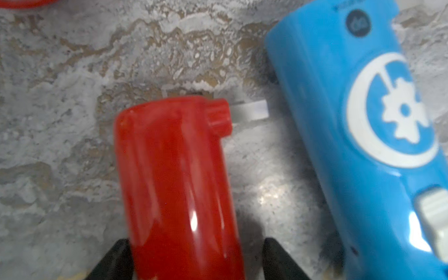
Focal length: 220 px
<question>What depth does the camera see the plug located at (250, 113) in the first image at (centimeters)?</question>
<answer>9.6</answer>
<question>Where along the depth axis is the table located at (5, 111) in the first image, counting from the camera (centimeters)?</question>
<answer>8.2</answer>
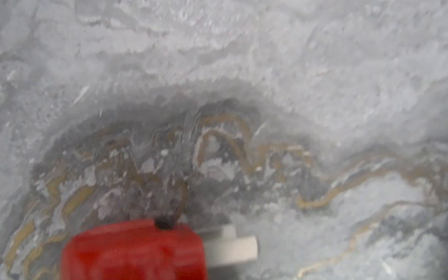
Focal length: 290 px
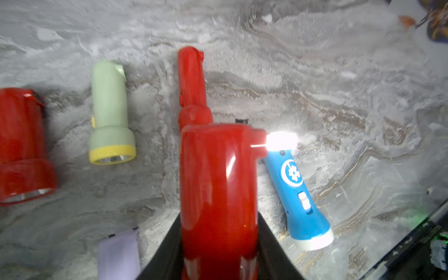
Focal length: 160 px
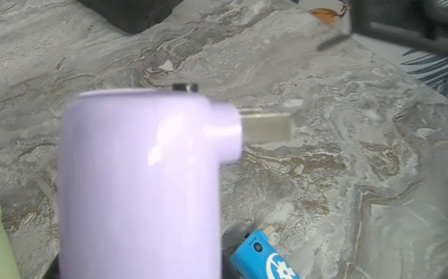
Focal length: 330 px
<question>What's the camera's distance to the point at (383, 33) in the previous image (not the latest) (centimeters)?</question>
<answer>31.3</answer>
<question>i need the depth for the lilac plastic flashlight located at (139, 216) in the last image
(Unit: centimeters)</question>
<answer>6.2</answer>
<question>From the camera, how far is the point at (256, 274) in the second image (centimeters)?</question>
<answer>9.9</answer>
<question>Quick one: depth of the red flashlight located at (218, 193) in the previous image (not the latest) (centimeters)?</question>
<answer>6.2</answer>
